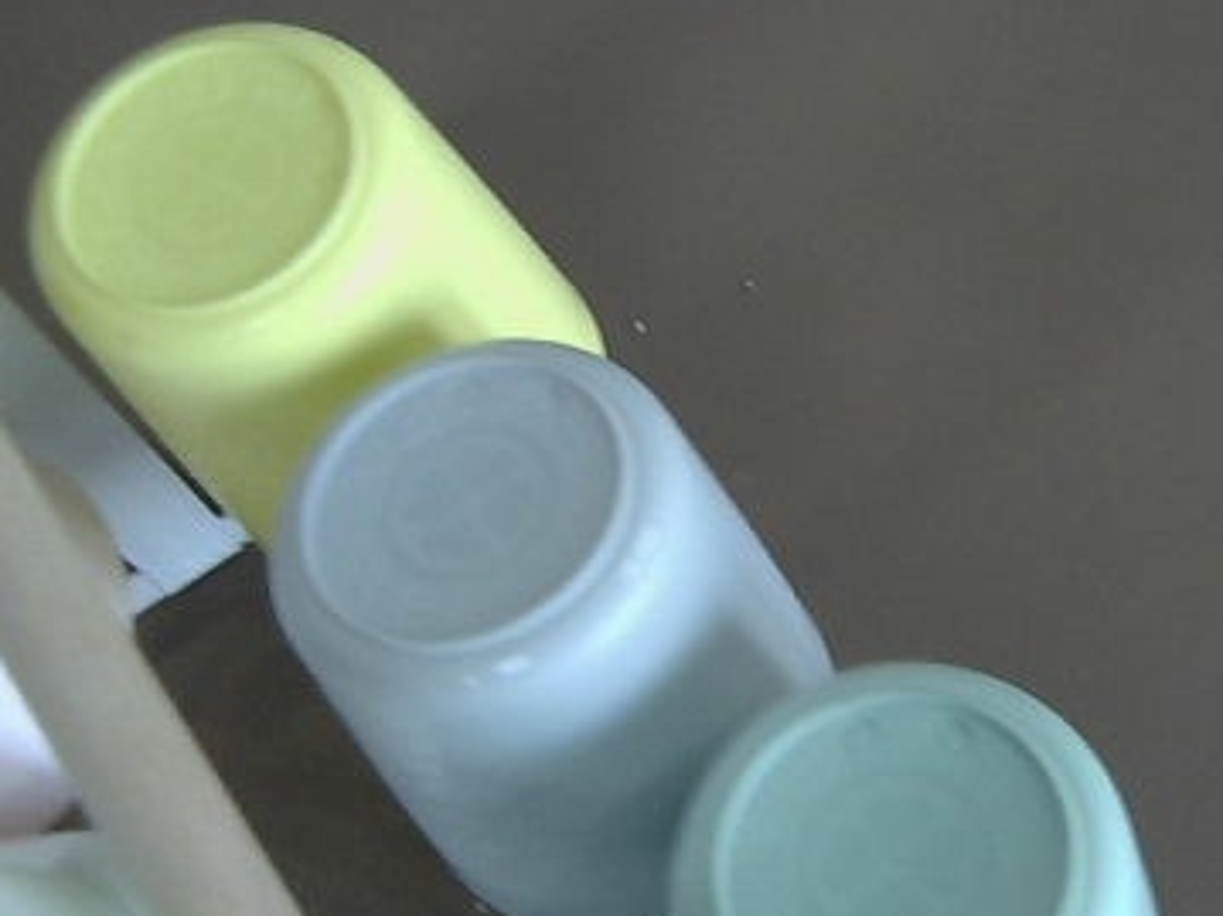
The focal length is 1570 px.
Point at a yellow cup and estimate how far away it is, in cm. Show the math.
Position in the image: (257, 233)
Endpoints: (131, 399), (441, 138)
Span in the image = sqrt((441 - 131)^2 + (399 - 138)^2) = 405 px
Physical span ≈ 5.7 cm
Depth = focal length * physical span / span in the image = 1570 * 5.7 / 405 = 22.1 cm
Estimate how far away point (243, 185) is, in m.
0.215
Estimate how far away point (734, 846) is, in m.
0.181
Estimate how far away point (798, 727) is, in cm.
18.6
